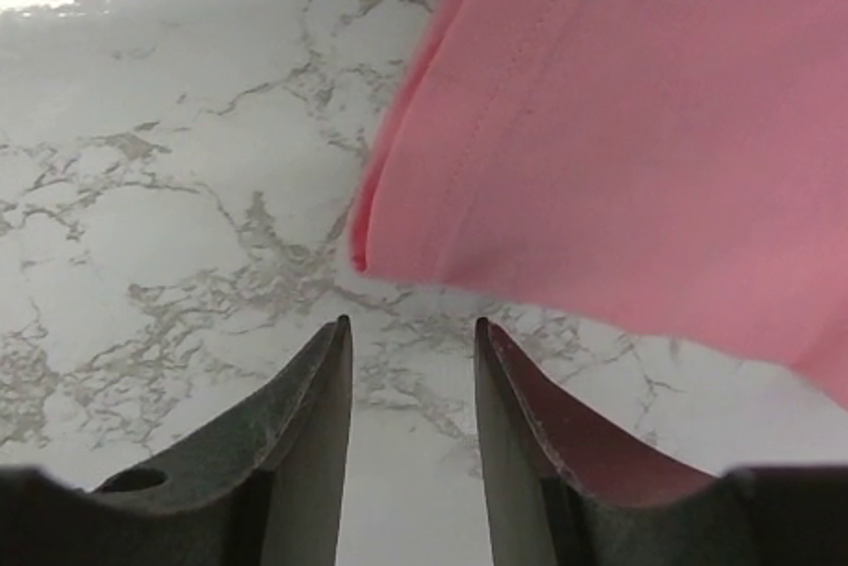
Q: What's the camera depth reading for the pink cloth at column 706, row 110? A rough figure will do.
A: 0.17 m
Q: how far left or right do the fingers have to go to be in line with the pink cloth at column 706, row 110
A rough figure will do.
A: right: 0.07 m
